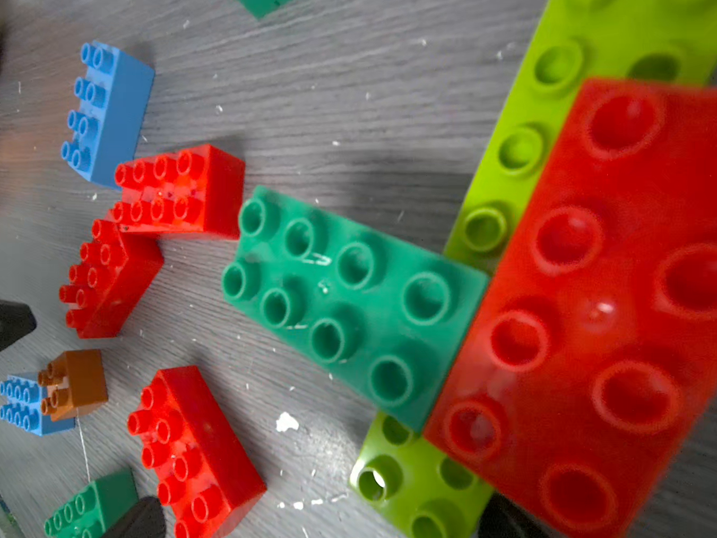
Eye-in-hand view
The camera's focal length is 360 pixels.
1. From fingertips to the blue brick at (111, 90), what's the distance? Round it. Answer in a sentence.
The gap is 21 cm.
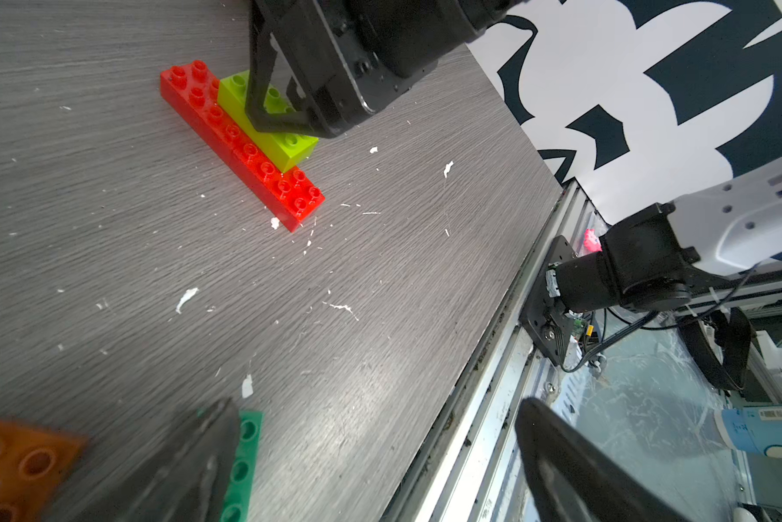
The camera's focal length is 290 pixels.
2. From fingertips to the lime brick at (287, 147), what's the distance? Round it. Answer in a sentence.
The gap is 17 cm.
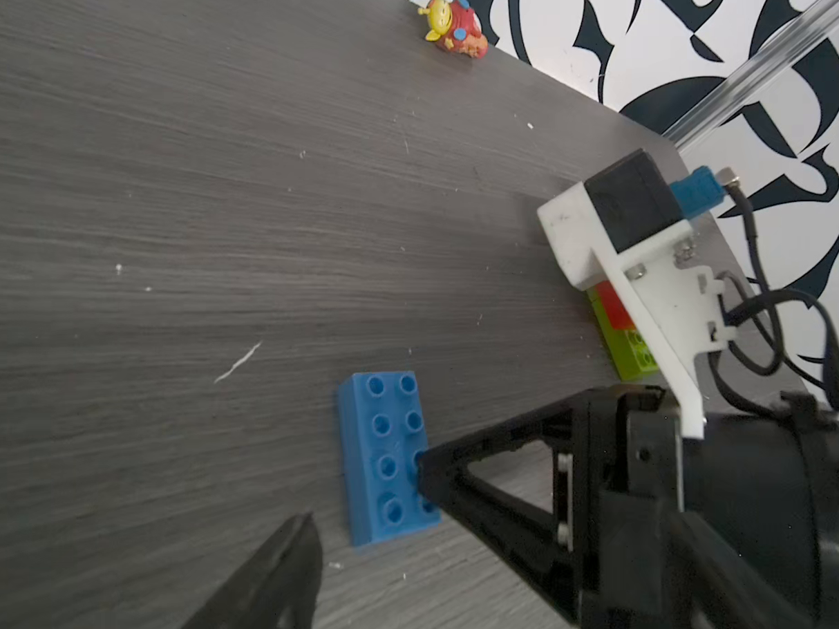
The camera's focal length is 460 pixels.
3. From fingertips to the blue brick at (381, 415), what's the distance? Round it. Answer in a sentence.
The gap is 12 cm.
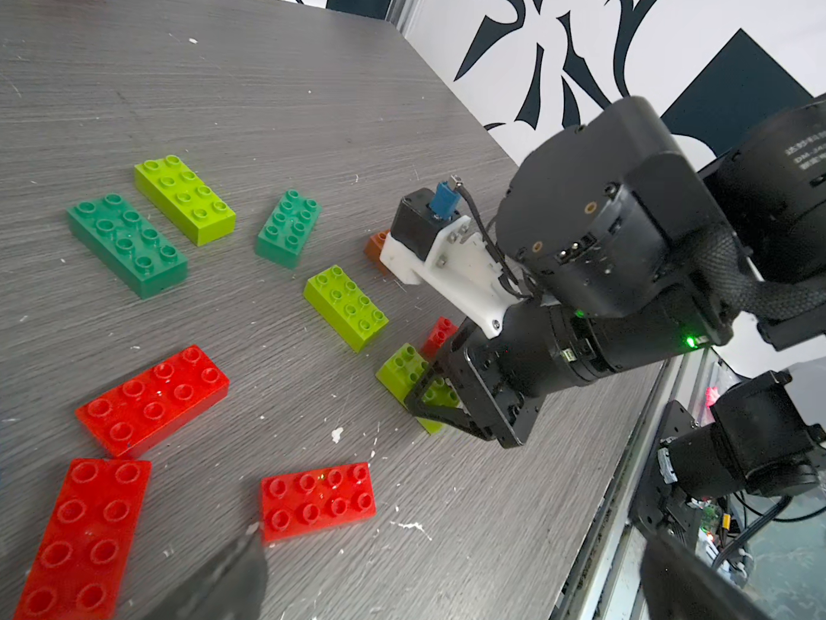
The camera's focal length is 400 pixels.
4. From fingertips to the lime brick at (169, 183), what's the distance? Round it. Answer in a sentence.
The gap is 33 cm.
